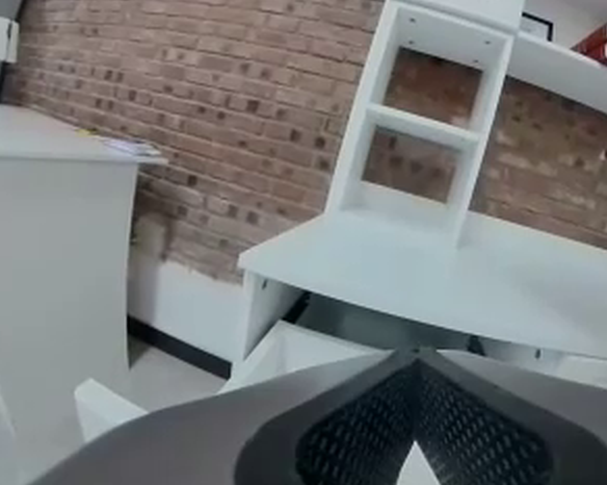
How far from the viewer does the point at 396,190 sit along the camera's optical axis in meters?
0.849

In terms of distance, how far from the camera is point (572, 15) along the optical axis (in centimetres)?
55.0

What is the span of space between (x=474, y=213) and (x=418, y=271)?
1.628 ft

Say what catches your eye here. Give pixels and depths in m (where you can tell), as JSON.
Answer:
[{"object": "desk", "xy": [454, 273], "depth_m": 0.449}, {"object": "drawer", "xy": [271, 359]}]

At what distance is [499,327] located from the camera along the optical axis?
0.974 ft

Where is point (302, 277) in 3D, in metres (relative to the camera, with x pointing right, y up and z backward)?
(-0.002, -0.037, -0.339)

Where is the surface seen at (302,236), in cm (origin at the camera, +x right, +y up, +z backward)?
(-0.2, 0.9, -48.7)

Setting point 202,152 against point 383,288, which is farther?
point 202,152

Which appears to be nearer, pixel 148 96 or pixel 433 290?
pixel 433 290

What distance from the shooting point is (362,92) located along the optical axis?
606mm

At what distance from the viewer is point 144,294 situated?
51.98 inches

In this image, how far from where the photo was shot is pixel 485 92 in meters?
0.611

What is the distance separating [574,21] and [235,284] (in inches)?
56.85

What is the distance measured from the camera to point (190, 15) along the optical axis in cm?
102.5

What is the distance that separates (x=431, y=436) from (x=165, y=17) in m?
1.457

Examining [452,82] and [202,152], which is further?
[202,152]

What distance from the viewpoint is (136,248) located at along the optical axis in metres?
1.288

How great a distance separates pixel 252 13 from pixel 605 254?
1.446 metres
